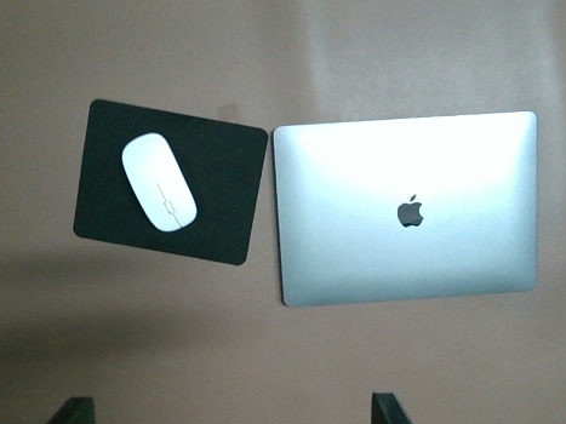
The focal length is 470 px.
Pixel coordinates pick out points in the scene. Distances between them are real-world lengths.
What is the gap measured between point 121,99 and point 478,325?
498 millimetres

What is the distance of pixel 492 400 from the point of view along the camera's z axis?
58.1 centimetres

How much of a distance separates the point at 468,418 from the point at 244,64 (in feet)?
1.663

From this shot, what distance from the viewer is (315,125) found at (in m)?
0.539

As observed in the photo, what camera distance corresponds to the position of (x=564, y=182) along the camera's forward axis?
56.2cm

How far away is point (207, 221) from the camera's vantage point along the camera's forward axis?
54.6 centimetres

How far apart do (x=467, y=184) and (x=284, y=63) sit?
0.253 m

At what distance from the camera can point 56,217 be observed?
0.538 meters

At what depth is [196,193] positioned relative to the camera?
0.543m

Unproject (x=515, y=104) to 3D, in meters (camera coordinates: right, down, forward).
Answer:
(0.267, -0.123, 0.552)

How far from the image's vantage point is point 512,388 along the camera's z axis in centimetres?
58.0

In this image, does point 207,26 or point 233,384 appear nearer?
point 207,26

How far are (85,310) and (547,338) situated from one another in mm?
561

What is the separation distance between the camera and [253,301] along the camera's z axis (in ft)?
1.826

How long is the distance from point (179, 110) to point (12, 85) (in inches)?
7.55

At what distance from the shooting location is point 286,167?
541mm

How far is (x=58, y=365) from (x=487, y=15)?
64.8 cm

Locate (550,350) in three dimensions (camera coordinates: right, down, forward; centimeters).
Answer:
(32.8, 17.1, 57.9)

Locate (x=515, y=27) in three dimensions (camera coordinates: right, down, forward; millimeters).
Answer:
(263, -209, 545)
